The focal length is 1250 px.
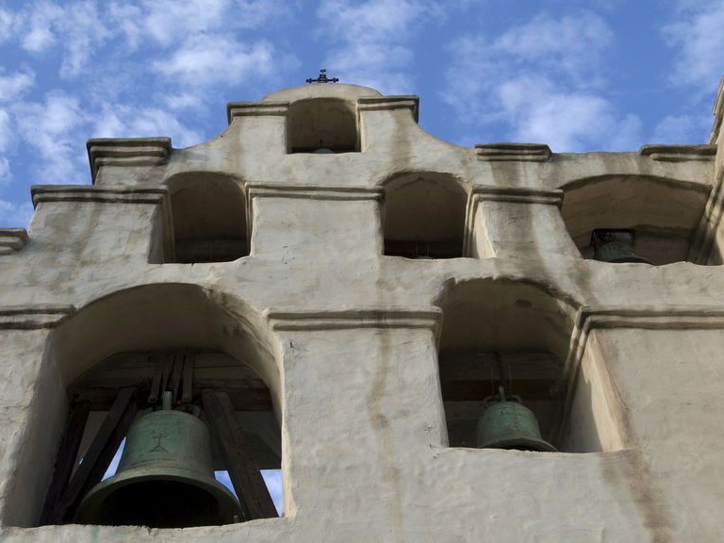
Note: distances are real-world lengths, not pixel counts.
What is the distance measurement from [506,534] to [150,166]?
15.0 ft

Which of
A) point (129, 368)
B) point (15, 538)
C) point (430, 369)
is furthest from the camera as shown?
point (129, 368)

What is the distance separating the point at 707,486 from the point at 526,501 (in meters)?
0.93

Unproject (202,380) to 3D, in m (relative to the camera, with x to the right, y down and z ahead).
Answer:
(-1.03, 0.70, 7.98)

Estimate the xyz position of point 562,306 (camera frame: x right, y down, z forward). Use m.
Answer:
(1.25, 0.22, 7.87)

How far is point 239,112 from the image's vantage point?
10.2 meters

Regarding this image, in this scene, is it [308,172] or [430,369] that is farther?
[308,172]

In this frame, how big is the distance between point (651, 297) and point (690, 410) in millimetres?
1118

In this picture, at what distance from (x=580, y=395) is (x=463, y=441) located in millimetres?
1616

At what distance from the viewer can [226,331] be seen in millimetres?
7967

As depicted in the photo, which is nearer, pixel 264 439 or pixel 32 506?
pixel 32 506

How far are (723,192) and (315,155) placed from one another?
119 inches

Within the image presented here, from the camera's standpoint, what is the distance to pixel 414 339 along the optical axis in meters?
7.26

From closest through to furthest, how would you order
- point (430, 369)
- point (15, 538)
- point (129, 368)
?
point (15, 538) → point (430, 369) → point (129, 368)

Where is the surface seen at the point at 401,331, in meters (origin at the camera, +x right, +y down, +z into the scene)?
(0.23, 0.35, 7.32)

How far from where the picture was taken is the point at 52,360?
289 inches

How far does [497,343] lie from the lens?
27.5 feet

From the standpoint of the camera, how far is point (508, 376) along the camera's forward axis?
8242 millimetres

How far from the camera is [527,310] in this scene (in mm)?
8120

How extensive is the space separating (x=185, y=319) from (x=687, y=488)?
132 inches

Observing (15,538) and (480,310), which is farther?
(480,310)

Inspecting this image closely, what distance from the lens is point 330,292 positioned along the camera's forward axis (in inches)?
300

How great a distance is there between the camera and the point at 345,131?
10.9m
